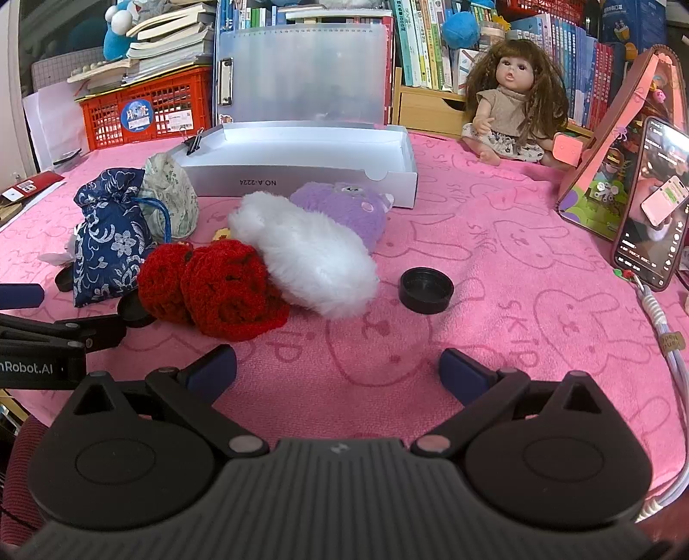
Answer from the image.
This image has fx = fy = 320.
If I'm looking through this camera, how far away is the surface at <246, 204> (cm)? Just the number.
16.2
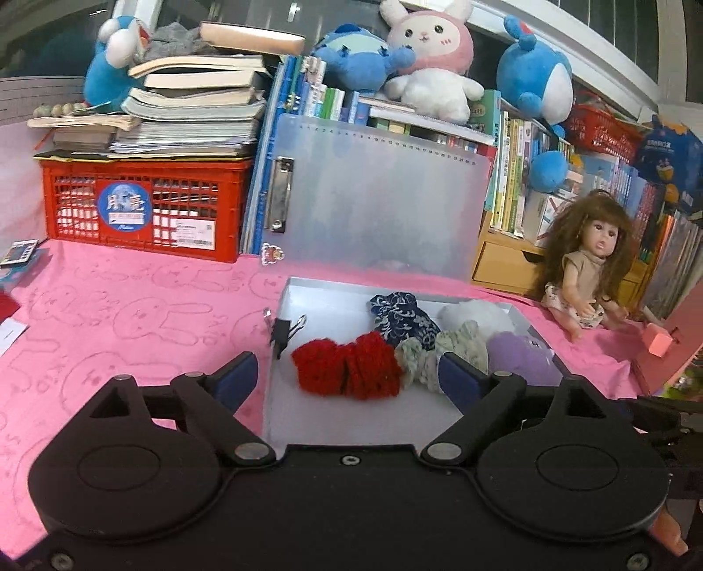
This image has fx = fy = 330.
If I'm looking through this camera, how far away is the surface at <217, 239> (cm)? Just the number.
42.9
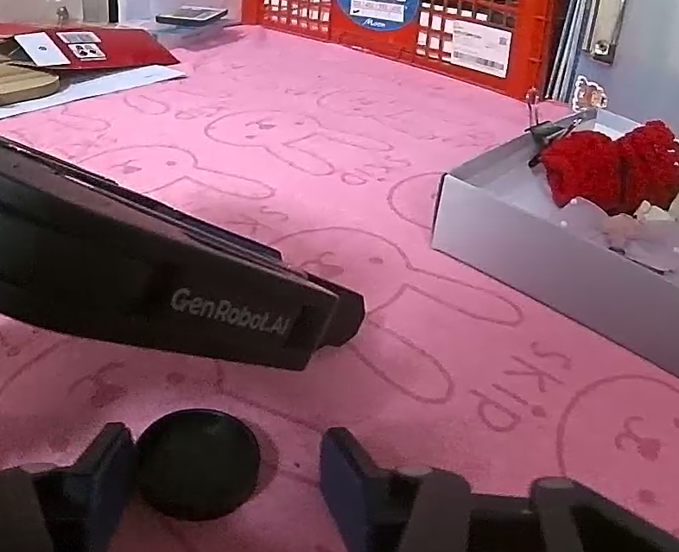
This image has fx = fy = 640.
If I'm looking through this camera, how far away is the surface at <396, 3> (cm)? Just the number.
59.8
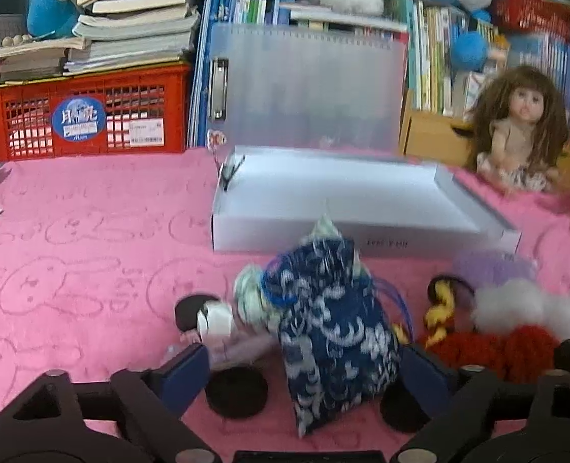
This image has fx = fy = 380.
If I'm looking through this camera, how far away is the surface at <6, 352> (cm)? Just the number.
18.9
